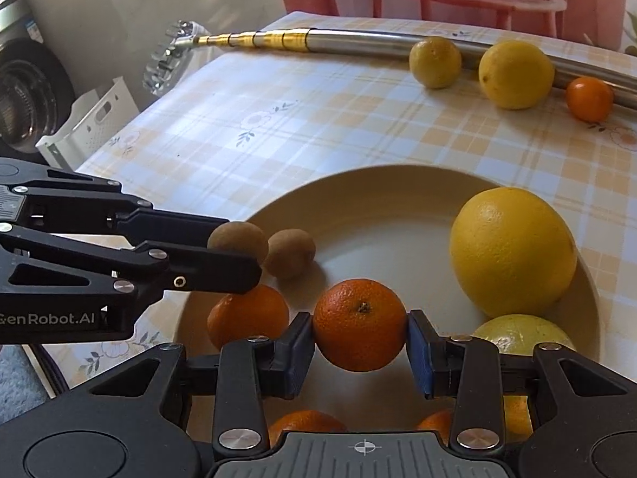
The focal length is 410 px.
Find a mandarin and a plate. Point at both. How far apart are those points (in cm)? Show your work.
Mandarin: at (361, 324), depth ≈ 13.0 cm
Plate: at (390, 226), depth ≈ 23.2 cm
Difference across the image ≈ 3.6 cm
Depth difference = 23.2 - 13.0 = 10.2 cm
Total distance = √(difference across the image² + depth difference²) = √(3.6² + 10.2²) = 10.8 cm
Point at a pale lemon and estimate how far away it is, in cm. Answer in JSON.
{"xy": [522, 331], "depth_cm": 13.2}
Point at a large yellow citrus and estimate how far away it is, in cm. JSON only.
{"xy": [513, 251], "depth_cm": 14.9}
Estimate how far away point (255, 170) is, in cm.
30.6
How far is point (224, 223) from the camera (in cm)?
19.0
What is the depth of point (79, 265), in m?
0.115
